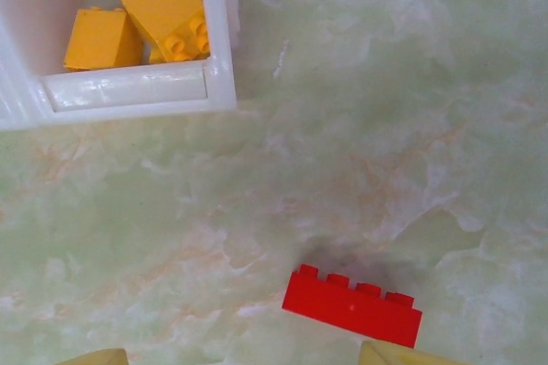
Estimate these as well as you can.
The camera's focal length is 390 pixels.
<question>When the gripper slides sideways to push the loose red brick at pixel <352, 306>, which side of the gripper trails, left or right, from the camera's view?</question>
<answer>Left.</answer>
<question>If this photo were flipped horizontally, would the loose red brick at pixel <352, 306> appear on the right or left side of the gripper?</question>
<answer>Left.</answer>
